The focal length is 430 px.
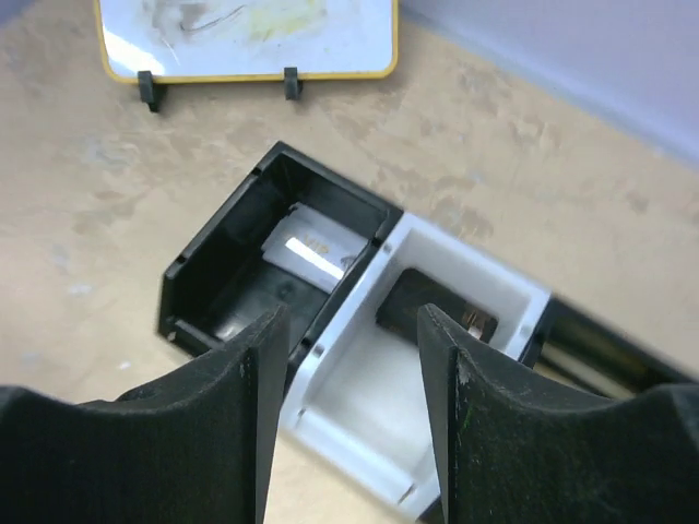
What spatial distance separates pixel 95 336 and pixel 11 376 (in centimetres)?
7.2

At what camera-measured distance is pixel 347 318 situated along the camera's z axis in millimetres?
295

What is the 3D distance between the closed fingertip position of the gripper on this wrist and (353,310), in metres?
0.148

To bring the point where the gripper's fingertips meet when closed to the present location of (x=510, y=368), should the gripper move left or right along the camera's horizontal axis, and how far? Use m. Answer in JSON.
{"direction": "right", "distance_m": 0.033}

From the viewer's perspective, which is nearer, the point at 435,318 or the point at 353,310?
the point at 435,318

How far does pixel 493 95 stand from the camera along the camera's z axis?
1.505 feet

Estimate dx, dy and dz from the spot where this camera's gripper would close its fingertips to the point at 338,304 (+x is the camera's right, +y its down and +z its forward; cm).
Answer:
(-1.2, 0.9, 15.1)

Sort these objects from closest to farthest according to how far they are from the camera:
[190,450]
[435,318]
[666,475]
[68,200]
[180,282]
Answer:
[666,475] → [190,450] → [435,318] → [180,282] → [68,200]

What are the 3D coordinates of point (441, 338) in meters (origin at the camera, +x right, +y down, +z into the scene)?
(0.022, 0.018, 0.111)

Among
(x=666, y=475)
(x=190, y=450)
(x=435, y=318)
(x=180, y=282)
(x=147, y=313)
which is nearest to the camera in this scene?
(x=666, y=475)

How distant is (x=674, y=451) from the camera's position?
0.113 ft

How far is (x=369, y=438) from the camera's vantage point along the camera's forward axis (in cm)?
33.9

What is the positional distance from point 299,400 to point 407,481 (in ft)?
0.300

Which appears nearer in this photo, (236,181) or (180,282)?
(180,282)

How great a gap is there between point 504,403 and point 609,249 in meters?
0.395

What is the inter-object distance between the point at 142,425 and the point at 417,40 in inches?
20.76

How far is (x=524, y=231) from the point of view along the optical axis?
40.3 centimetres

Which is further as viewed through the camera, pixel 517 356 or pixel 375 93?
pixel 375 93

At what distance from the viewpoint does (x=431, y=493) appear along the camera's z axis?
285 mm

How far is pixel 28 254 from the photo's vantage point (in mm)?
396

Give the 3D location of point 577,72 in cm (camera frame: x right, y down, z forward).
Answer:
(23.7, -21.0, 45.6)

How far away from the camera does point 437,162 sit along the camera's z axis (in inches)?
16.94

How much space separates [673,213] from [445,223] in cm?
22.2

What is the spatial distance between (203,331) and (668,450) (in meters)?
0.365

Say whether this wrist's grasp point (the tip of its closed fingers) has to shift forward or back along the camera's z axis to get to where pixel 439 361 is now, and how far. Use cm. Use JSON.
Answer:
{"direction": "back", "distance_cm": 3.7}

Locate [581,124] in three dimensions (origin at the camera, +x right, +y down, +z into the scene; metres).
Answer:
(0.235, -0.150, 0.444)

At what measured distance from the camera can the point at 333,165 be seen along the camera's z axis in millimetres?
429
